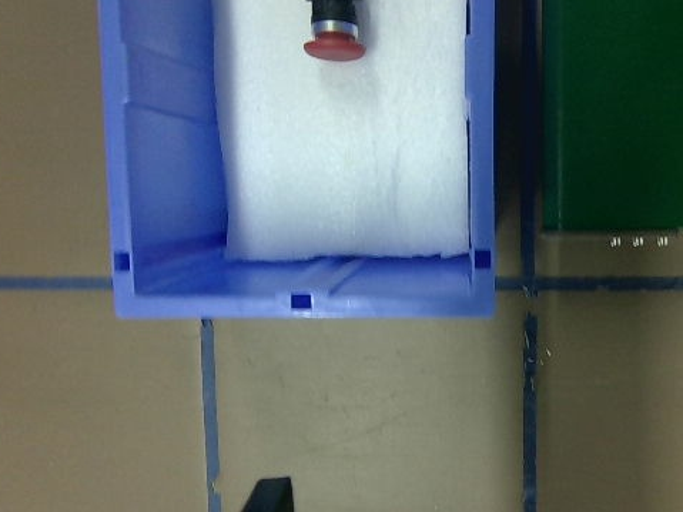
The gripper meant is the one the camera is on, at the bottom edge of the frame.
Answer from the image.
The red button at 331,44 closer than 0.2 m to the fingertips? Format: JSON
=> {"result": false}
